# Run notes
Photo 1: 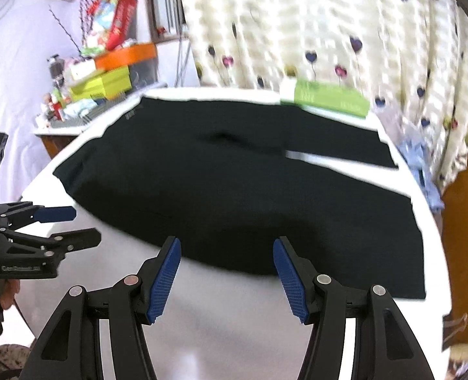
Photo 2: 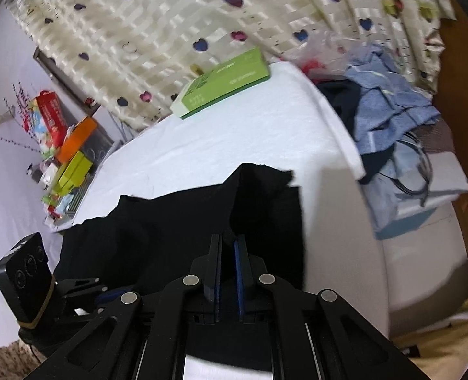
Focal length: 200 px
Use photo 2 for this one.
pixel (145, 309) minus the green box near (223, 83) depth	-310 millimeters
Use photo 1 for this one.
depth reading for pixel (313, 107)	442 millimeters
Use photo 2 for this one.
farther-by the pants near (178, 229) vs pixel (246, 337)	103 millimeters
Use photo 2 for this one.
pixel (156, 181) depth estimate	339 millimeters
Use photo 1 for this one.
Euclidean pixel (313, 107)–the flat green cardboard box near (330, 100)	51 millimeters
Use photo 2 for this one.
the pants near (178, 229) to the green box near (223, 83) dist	310 millimeters
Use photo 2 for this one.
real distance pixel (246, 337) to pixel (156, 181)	295 millimeters
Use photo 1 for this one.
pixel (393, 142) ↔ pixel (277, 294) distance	669 millimeters
